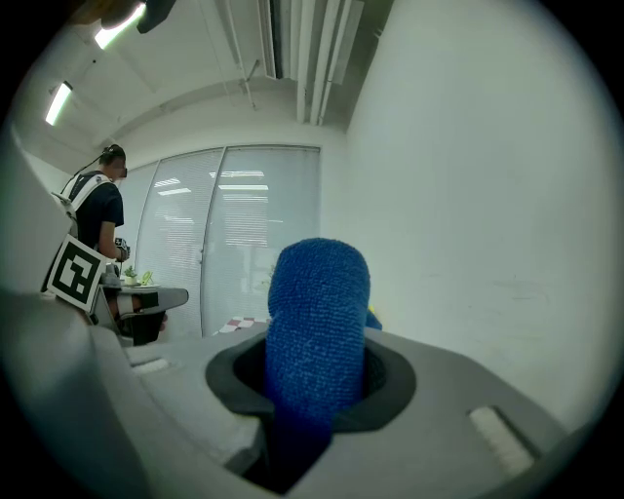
* **depth at the surface at (430, 155):** 38.7 centimeters
* **depth to the surface at (213, 187):** 127.7 centimeters
* **far object the surface at (339, 176) vs the surface at (360, 208):** The surface at (339, 176)
* **farther of the surface at (192, 185) and the surface at (375, 134):** The surface at (192, 185)
* **camera-to-surface at (376, 210) distance:** 81.1 centimeters
* **Euclidean distance the surface at (376, 210) to the surface at (213, 187):** 153.2 centimeters
